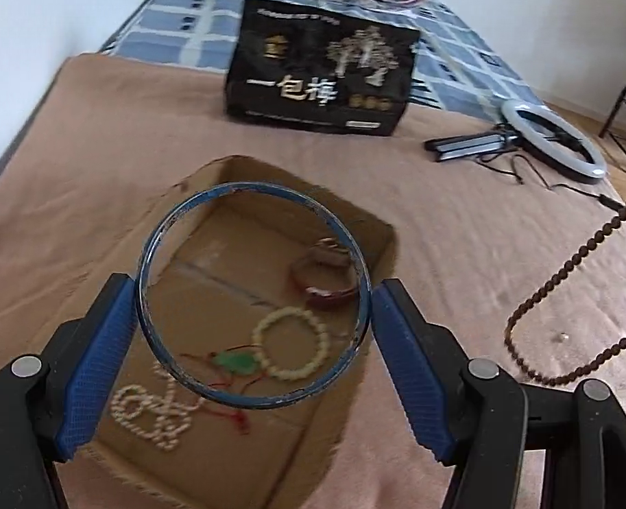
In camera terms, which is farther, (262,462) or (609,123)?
(609,123)

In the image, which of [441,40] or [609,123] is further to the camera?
[609,123]

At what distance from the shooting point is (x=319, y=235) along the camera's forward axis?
37.9 centimetres

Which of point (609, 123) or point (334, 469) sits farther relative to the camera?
point (609, 123)

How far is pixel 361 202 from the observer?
45.6cm

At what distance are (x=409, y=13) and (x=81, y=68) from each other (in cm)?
104.7

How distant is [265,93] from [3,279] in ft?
1.157

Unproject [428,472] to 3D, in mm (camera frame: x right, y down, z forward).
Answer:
(90, 165, 280)

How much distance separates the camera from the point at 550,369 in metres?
0.364

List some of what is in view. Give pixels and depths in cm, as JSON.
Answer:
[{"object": "box", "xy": [378, 250], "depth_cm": 35.9}]

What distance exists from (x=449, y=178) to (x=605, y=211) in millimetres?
340

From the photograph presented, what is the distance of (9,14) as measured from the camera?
0.957ft

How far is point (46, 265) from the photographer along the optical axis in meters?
0.295

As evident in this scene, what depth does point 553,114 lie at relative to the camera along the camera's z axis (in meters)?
0.795

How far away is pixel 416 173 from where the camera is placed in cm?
52.1

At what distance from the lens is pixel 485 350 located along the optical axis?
36.3 cm

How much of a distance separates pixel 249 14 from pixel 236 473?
0.441m

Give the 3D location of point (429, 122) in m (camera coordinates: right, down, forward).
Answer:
(0.186, -0.198, 0.620)
